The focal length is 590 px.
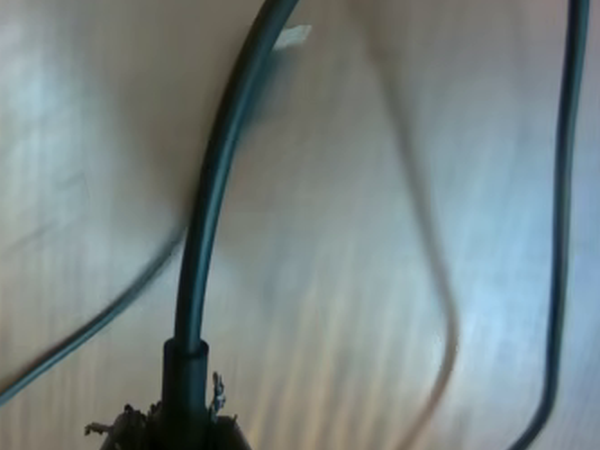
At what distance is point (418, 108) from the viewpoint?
0.198 m

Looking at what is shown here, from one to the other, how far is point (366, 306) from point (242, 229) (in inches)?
2.10

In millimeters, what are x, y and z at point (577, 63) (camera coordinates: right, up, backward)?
(87, 51, -204)

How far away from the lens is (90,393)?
20.2 cm

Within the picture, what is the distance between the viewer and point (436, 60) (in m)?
0.194

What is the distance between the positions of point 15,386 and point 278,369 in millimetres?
96

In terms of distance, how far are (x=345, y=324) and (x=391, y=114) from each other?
7.5 centimetres

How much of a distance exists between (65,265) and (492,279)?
149mm

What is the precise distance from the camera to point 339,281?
0.686 feet

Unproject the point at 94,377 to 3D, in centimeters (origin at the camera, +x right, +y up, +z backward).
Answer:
(-7.4, -5.5, -20.1)

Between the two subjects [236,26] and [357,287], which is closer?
[236,26]

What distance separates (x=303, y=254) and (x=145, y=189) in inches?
2.29

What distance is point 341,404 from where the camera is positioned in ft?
0.731

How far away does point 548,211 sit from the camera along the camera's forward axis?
8.54 inches

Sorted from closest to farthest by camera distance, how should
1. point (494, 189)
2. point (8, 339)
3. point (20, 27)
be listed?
point (20, 27), point (8, 339), point (494, 189)

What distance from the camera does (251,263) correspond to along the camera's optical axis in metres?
0.201

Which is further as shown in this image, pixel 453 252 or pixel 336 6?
pixel 453 252

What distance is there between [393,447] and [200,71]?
15.8 centimetres

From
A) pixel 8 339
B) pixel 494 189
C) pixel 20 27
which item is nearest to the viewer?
pixel 20 27

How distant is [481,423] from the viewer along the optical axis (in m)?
0.237

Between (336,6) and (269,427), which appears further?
(269,427)

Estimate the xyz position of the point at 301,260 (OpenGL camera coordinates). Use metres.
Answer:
(0.000, -0.012, -0.204)

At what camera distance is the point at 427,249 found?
0.212 m
